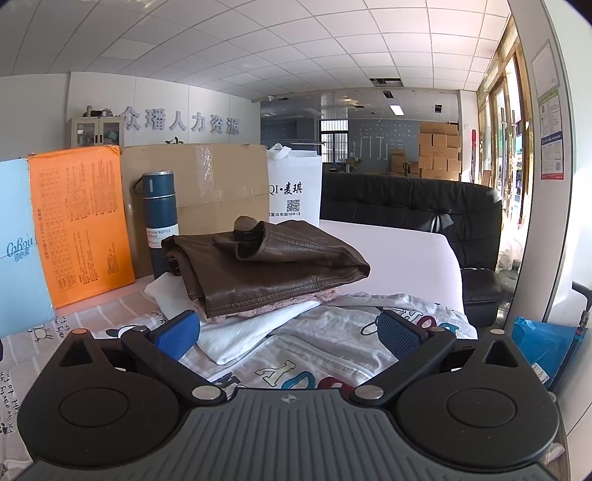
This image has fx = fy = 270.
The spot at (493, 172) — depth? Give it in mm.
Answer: 3022
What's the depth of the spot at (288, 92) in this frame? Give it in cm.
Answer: 526.4
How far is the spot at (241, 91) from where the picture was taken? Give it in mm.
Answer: 5068
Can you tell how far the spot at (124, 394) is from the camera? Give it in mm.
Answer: 50
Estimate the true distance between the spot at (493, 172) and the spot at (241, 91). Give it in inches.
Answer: 193.0
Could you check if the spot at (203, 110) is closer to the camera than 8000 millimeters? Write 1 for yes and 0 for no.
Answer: 1
